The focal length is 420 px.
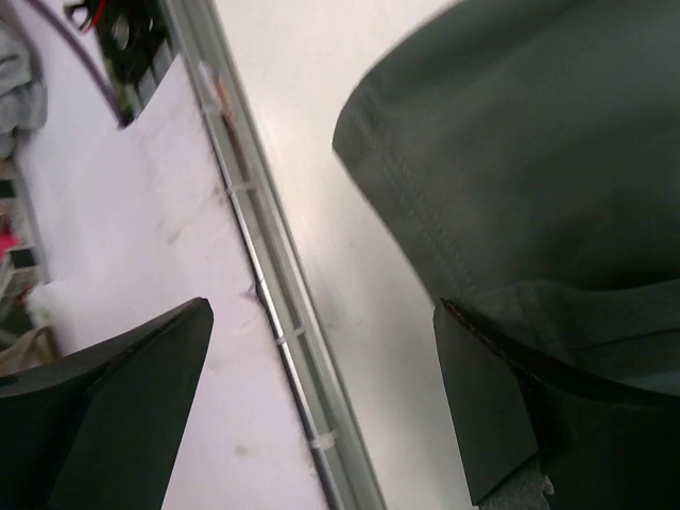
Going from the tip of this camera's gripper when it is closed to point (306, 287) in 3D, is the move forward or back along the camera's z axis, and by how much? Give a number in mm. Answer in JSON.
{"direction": "forward", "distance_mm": 78}

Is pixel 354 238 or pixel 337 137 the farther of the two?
pixel 354 238

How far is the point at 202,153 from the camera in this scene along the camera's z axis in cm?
26.0

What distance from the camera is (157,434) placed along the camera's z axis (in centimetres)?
10.6

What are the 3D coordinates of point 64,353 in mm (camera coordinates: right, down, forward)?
(-413, 137, 615)

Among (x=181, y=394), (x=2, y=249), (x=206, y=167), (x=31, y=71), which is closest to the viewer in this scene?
(x=181, y=394)

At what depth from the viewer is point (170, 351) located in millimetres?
113

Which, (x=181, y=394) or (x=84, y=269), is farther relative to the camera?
(x=84, y=269)

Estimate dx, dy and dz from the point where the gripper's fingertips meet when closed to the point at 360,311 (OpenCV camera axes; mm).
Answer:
(16, 8, 54)

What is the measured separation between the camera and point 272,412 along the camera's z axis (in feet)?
0.851

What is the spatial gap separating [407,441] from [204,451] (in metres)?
0.214

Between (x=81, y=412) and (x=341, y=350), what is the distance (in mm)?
152

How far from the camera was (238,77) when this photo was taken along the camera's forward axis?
0.232 metres

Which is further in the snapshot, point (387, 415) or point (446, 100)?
point (387, 415)

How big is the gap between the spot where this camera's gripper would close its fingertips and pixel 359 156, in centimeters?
6.5

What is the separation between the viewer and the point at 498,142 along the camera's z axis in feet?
0.469

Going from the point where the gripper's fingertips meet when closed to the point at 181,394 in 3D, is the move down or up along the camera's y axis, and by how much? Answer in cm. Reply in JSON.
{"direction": "down", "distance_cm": 2.2}

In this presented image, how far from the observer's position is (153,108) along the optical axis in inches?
11.50

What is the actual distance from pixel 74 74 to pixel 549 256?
446mm

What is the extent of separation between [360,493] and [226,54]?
0.260m

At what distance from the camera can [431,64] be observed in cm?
14.5

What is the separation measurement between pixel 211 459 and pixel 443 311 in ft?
0.916

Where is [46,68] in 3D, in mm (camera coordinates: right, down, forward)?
(-318, -209, 445)

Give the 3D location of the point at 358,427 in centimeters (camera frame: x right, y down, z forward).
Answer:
(1.0, 8.8, 22.0)

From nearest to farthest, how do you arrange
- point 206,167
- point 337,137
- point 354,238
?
1. point 337,137
2. point 354,238
3. point 206,167

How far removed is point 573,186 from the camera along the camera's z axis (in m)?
0.132

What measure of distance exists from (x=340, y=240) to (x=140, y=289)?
24.6 cm
